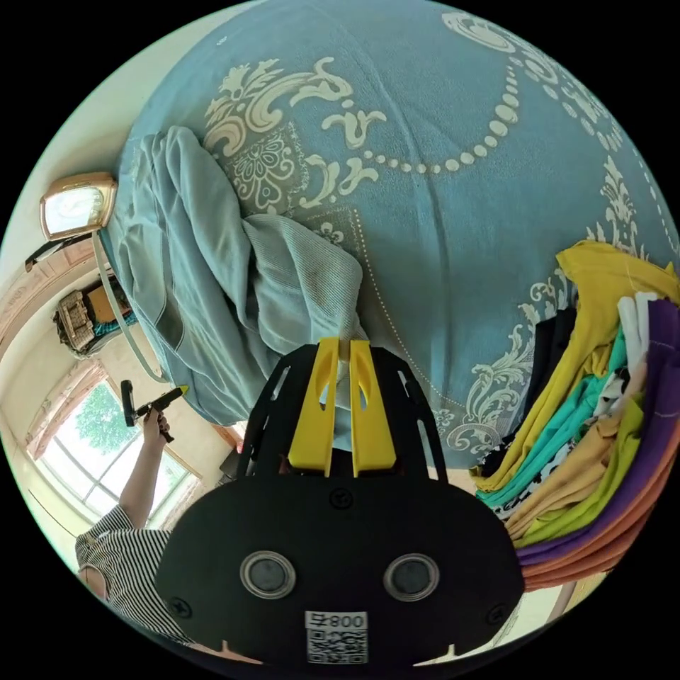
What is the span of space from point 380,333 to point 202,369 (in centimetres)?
37.0

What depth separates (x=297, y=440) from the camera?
0.065 meters

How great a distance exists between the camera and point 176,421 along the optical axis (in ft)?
7.531

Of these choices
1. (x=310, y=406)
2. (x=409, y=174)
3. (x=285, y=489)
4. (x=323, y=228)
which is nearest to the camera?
(x=285, y=489)

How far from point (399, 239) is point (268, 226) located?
0.125m

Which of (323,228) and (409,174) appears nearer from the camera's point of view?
(409,174)

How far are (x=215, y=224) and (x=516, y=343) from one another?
326 millimetres

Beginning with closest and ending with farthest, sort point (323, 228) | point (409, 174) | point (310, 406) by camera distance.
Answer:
point (310, 406)
point (409, 174)
point (323, 228)

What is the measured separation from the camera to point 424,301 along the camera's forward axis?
0.162m

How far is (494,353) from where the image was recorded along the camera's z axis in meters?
0.157

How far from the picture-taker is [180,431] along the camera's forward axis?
233.6 centimetres

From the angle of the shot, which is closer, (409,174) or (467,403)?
(409,174)

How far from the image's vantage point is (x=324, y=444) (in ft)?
0.211

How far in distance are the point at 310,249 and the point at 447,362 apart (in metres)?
0.166

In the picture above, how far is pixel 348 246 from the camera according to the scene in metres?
0.162

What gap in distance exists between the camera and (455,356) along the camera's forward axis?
17.5 centimetres

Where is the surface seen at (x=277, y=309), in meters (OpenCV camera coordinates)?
(-0.070, -0.038, 0.204)

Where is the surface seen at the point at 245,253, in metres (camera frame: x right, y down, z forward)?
(-0.098, -0.092, 0.174)

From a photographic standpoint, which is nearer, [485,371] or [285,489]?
[285,489]

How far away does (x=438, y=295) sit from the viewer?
0.505 feet

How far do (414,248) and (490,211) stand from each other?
7.0 centimetres

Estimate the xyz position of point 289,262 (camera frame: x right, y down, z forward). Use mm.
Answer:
(-50, -79, 175)

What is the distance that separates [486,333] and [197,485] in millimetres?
4358
